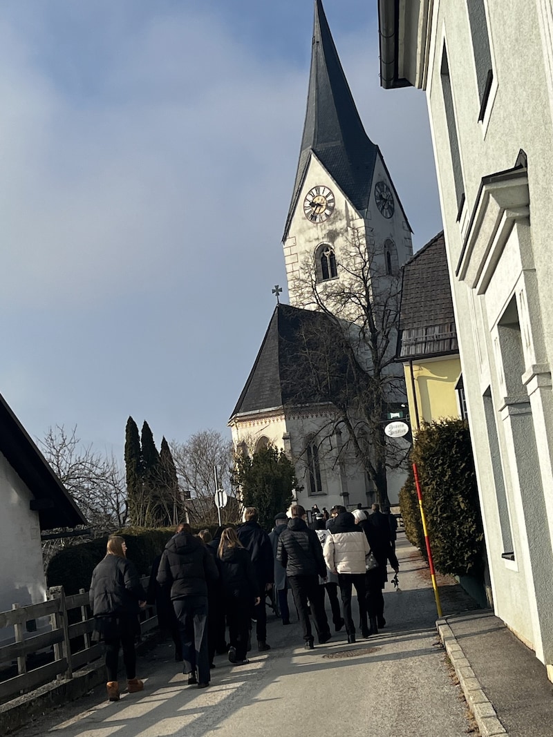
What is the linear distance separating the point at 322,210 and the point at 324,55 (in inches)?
406

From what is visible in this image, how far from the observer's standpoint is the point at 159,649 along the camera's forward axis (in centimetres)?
1437

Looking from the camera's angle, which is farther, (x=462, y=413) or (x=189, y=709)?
(x=462, y=413)

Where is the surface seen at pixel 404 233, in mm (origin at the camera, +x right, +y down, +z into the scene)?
(8599, -9039, 64750)

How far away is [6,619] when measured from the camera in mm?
9367

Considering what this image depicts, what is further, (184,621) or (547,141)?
(184,621)

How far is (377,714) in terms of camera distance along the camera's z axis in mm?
7754

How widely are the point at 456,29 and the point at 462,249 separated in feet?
6.71

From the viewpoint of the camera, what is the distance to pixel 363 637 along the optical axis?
1248 cm

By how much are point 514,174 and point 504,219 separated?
0.39 meters

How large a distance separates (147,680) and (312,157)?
5467cm

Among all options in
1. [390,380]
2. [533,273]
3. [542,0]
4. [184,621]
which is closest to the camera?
[542,0]

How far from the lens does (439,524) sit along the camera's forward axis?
1400cm

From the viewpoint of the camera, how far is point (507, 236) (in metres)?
6.72

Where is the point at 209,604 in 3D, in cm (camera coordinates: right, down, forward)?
(-86, 300, 1227)

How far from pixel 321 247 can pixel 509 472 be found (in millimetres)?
53486

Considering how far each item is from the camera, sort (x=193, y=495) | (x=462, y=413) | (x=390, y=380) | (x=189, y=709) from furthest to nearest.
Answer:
(x=193, y=495) → (x=390, y=380) → (x=462, y=413) → (x=189, y=709)

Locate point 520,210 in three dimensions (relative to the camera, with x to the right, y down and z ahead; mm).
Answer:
(1571, -1018, 6207)

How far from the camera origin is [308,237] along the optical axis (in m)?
62.3

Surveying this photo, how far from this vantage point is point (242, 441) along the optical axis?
177ft

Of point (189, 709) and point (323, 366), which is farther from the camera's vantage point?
point (323, 366)

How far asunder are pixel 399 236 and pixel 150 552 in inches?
1955

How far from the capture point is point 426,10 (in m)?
10.9
